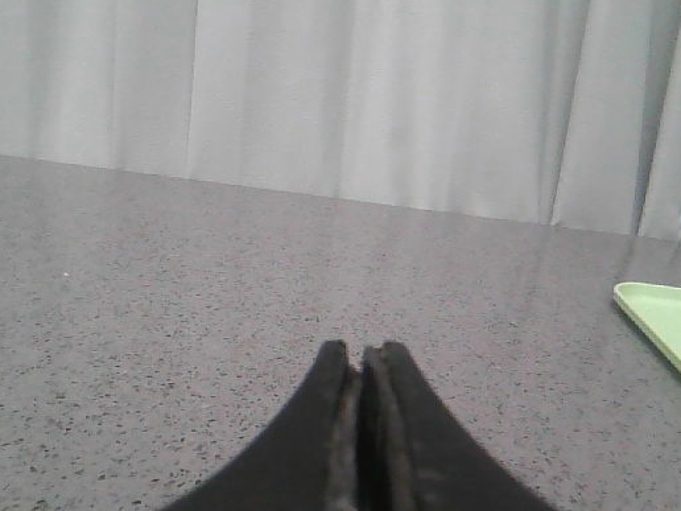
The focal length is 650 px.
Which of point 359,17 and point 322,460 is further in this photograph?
point 359,17

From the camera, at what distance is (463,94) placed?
73.4 cm

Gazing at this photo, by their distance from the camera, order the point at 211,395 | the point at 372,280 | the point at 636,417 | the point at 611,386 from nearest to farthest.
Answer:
the point at 211,395 < the point at 636,417 < the point at 611,386 < the point at 372,280

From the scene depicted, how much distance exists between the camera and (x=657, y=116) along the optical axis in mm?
733

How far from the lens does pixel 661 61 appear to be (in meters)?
0.711

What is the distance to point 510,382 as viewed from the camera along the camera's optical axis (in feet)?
1.226

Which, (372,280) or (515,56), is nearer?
(372,280)

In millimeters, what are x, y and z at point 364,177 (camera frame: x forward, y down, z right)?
(772, -93, 29)

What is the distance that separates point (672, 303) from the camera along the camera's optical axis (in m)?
0.533

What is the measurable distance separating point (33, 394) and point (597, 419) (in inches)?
11.17

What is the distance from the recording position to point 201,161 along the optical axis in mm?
773

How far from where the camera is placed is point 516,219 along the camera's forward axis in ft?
2.557

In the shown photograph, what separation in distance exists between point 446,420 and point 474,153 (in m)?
0.696

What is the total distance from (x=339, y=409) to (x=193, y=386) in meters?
0.257

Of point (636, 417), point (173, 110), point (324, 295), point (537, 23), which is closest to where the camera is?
point (636, 417)

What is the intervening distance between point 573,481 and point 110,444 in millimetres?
204

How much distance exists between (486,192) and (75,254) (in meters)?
0.467

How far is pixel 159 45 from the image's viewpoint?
73.3 centimetres

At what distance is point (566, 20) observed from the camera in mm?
706

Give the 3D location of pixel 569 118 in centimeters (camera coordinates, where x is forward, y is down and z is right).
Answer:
(74.0, -16.0, 26.6)

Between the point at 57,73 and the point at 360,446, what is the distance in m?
0.761

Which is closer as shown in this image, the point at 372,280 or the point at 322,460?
the point at 322,460

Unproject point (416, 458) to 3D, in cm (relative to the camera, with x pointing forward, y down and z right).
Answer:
(7.9, 2.5, 0.9)
